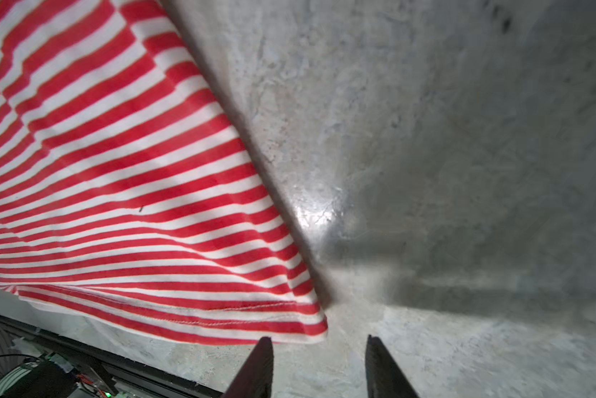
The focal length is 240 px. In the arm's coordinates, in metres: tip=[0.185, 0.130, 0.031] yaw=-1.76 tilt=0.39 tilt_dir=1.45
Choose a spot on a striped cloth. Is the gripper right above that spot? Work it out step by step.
Striped cloth: at (123, 222)
Going straight down, the gripper lands at: (336, 297)
Error right in the picture ≈ -0.129 m
Error up in the picture ≈ 0.017 m
Picture right, in the arm's axes = (cos(yaw), sin(yaw)) = (cos(-1.76), sin(-1.76)) = (-0.188, -0.982)
Picture up, in the arm's axes = (-sin(yaw), cos(yaw)) = (0.982, -0.188)
Move = error right · picture right + error up · picture up = -0.129 · (-0.188, -0.982) + 0.017 · (0.982, -0.188) = (0.041, 0.123) m
Target = tip + move = (0.185, 0.130) + (0.041, 0.123) = (0.226, 0.253) m
Distance to move = √(0.041² + 0.123²) = 0.130 m
Lined up (within 0.02 m)? 0.130 ≥ 0.02, so no
